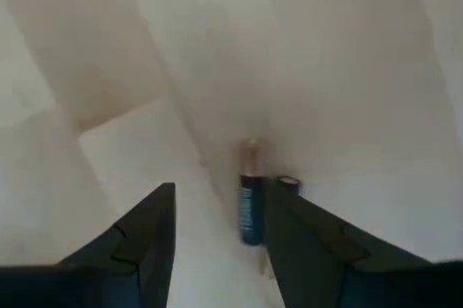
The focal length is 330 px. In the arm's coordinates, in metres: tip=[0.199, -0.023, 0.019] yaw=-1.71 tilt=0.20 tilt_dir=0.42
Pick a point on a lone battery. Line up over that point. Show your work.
Lone battery: pixel (250, 204)
Going straight down, the gripper lands at: (221, 170)
Error right in the picture ≈ 0.013 m
Error up in the picture ≈ -0.013 m
Picture right, in the arm's axes = (cos(yaw), sin(yaw)) = (cos(-1.71), sin(-1.71)) = (-0.139, -0.990)
Picture up, in the arm's axes = (-sin(yaw), cos(yaw)) = (0.990, -0.139)
Move = error right × picture right + error up × picture up = 0.013 × (-0.139, -0.990) + (-0.013) × (0.990, -0.139) = (-0.015, -0.011) m
Target = tip + move = (0.199, -0.023) + (-0.015, -0.011) = (0.184, -0.034) m
Length of the move = √((-0.015)² + (-0.011)²) = 0.019 m
Lined up before moving (within 0.02 m)? 0.019 < 0.02, so yes
